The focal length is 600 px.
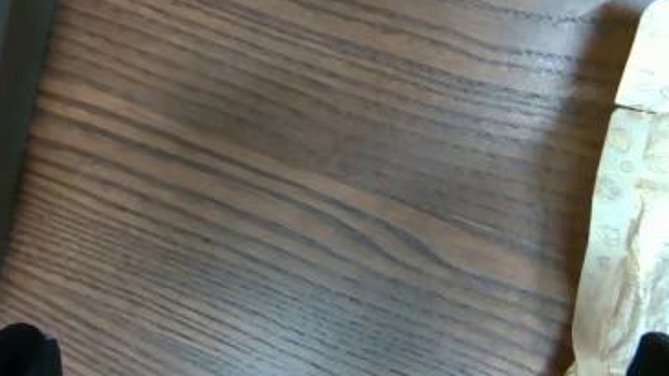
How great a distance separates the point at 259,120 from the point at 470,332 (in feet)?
0.296

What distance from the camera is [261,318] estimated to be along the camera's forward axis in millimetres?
193

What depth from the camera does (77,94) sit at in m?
0.186

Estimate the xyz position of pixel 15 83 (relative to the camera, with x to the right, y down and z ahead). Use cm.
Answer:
(-9.1, -3.0, 16.8)

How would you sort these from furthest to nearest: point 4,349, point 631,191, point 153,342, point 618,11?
1. point 153,342
2. point 618,11
3. point 631,191
4. point 4,349

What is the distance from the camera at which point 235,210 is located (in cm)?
18.6

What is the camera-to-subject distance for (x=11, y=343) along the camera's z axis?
0.088 meters

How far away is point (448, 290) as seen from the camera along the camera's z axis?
7.11 inches

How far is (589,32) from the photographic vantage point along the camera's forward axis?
0.157 m

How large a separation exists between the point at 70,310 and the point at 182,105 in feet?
0.272

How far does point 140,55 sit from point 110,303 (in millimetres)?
83

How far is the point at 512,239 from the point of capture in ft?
0.569

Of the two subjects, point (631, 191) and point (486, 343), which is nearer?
point (631, 191)

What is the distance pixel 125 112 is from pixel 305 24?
63 millimetres

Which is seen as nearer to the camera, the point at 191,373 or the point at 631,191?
the point at 631,191

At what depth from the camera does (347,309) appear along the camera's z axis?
0.615 ft

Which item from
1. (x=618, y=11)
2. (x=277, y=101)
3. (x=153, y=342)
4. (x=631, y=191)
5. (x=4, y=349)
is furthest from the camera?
(x=153, y=342)

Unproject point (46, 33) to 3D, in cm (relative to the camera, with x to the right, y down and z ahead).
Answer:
(-8.8, -4.7, 17.9)

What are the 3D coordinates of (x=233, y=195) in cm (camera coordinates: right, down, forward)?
(-3.1, 0.2, 18.5)

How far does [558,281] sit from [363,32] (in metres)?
0.091

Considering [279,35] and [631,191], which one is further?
[279,35]

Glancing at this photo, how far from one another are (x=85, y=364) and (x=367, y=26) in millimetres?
149

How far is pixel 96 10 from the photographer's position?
0.178 m
